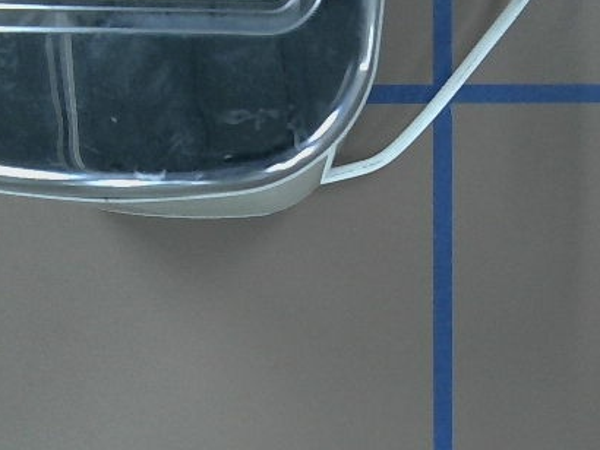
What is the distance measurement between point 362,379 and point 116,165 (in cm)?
22.1

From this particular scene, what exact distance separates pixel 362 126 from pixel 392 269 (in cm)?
7.8

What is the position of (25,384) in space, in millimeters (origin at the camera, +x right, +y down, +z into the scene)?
(-147, 86, 361)

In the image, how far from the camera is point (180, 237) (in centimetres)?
36.4

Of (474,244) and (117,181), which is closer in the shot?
(117,181)

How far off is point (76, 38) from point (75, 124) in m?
0.023

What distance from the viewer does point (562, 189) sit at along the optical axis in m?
0.365

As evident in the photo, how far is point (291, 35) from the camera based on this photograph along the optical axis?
0.183 metres

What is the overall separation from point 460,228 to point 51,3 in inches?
9.63

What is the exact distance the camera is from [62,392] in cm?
36.1

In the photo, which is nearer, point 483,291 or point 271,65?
point 271,65

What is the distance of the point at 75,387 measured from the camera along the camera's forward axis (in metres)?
0.361

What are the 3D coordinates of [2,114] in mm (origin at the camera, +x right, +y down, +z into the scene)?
(-79, -29, 182)

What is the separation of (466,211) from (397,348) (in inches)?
3.24

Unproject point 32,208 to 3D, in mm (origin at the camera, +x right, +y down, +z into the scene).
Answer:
(-143, -9, 364)

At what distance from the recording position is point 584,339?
1.191ft

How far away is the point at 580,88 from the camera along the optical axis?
14.41 inches

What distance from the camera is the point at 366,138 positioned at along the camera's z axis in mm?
364

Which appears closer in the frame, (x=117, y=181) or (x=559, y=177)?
(x=117, y=181)

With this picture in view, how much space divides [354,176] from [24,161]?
0.203 metres

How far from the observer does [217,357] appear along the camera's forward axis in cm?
36.2
